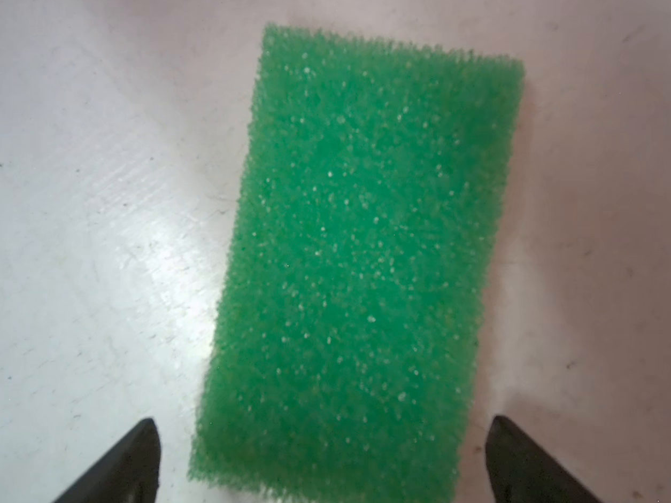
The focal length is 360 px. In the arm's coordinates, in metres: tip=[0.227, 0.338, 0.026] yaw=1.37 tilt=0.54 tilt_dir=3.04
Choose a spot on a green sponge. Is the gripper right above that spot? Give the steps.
Green sponge: pixel (339, 390)
Where the gripper would land: (325, 415)
Gap right in the picture: about 0.004 m
Gap up in the picture: about 0.007 m
Picture right, in the arm's axes = (cos(yaw), sin(yaw)) = (cos(1.37), sin(1.37)) = (0.199, 0.980)
Picture up, in the arm's axes = (-sin(yaw), cos(yaw)) = (-0.980, 0.199)
Move = gap right * picture right + gap up * picture up = 0.004 * (0.199, 0.980) + 0.007 * (-0.980, 0.199) = (-0.006, 0.005) m
Goal = tip + move = (0.227, 0.338) + (-0.006, 0.005) = (0.221, 0.343) m
Length of the move = sqrt((-0.006)^2 + 0.005^2) = 0.008 m
Lined up (within 0.02 m)? 0.008 < 0.02, so yes
